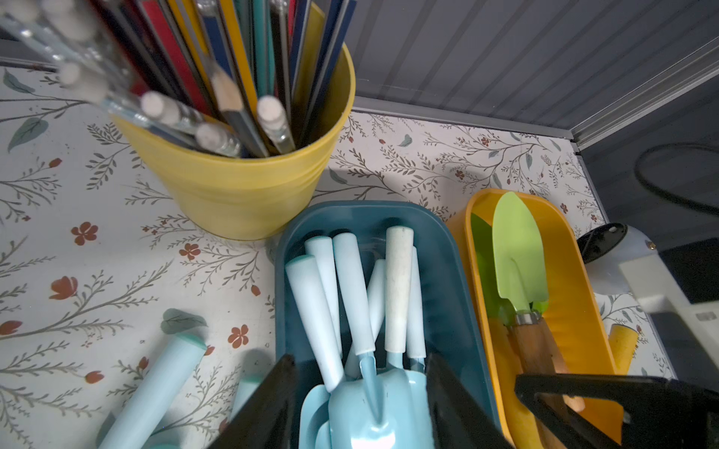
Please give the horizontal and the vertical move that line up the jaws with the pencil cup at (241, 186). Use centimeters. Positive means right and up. (-5.1, 5.2)
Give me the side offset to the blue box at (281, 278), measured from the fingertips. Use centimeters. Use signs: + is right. -5.4
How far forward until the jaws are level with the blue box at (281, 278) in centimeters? 7.8
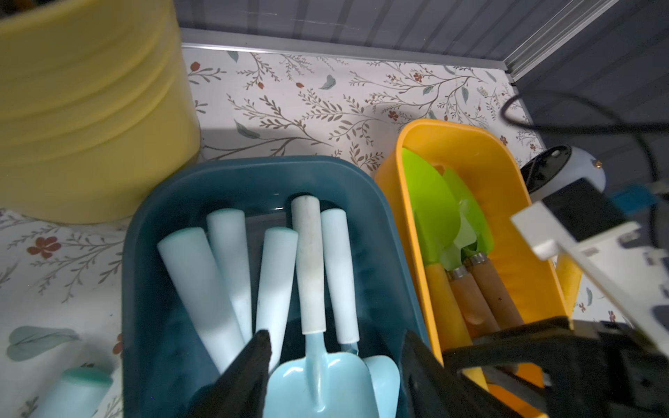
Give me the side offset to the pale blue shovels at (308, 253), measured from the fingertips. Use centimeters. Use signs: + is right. -2.0
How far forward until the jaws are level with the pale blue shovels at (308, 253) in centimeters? 8.2
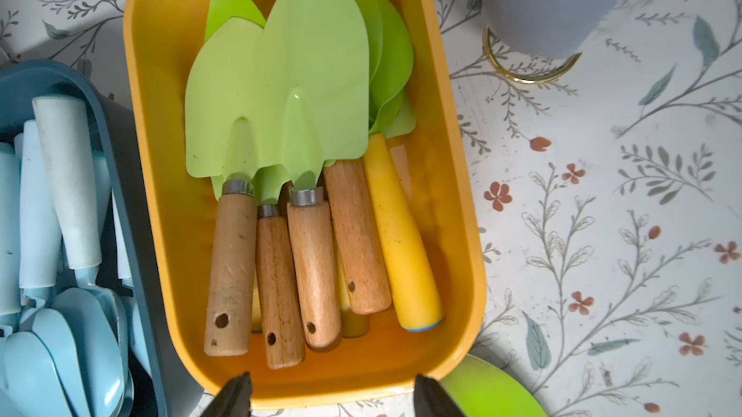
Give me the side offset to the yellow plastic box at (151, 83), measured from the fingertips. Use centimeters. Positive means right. -10.8
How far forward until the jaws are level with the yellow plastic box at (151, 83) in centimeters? 13.1
